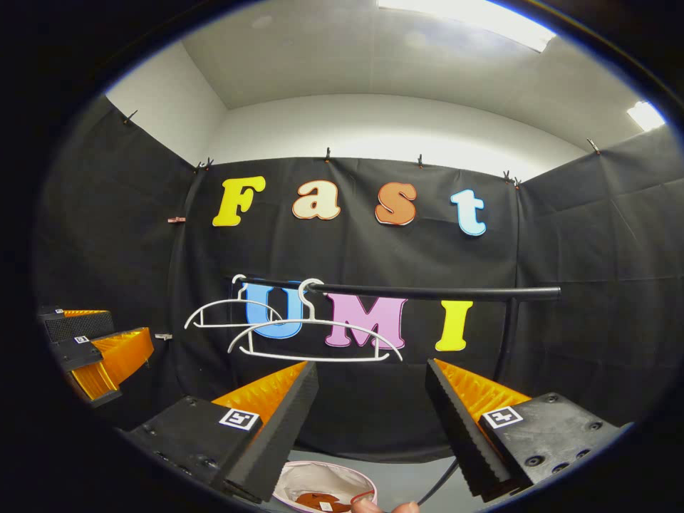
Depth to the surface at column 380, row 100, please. The distance between the lens and the surface at column 380, row 100 is 178.2 centimetres.
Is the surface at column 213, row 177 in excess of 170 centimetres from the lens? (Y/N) N
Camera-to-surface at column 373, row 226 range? From where the picture was taken, the surface at column 373, row 226 is about 104.7 centimetres away.
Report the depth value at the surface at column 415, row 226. The camera sees the surface at column 415, row 226 at a depth of 103.6 centimetres.
